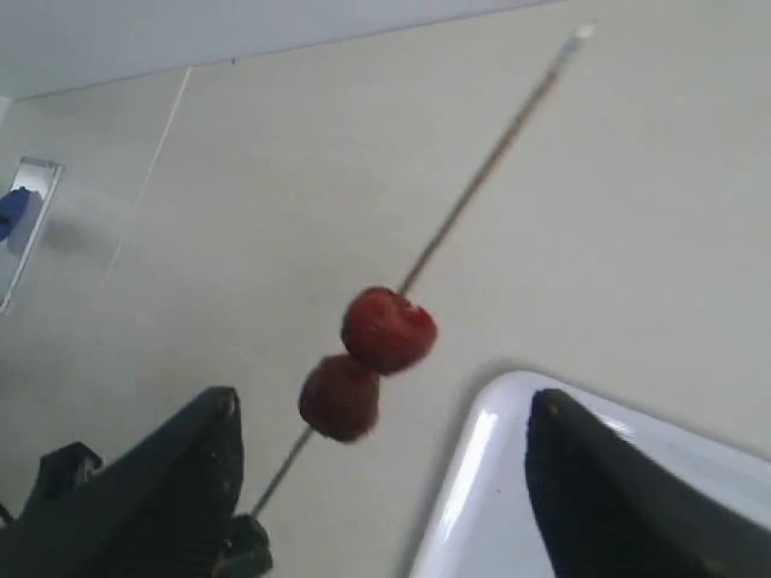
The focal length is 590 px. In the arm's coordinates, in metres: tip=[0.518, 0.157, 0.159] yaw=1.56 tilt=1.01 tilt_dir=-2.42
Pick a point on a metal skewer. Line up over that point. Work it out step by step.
Metal skewer: at (584, 30)
Spot straight below the gripper: (701, 449)
Gap right in the image ≈ -0.038 m
Gap up in the image ≈ 0.239 m
Image right, in the arm's axes = (cos(yaw), sin(yaw)) = (cos(1.56), sin(1.56)) = (0.011, 1.000)
Image up, in the arm's axes = (-sin(yaw), cos(yaw)) = (-1.000, 0.011)
Move = gap right * image right + gap up * image up = -0.038 * (0.011, 1.000) + 0.239 * (-1.000, 0.011) = (-0.239, -0.035) m
New position = tip + move = (0.518, 0.157) + (-0.239, -0.035) = (0.279, 0.122) m
Length of the move = sqrt((-0.239)^2 + (-0.035)^2) = 0.242 m
Already lined up (within 0.02 m)? 0.242 >= 0.02, so no
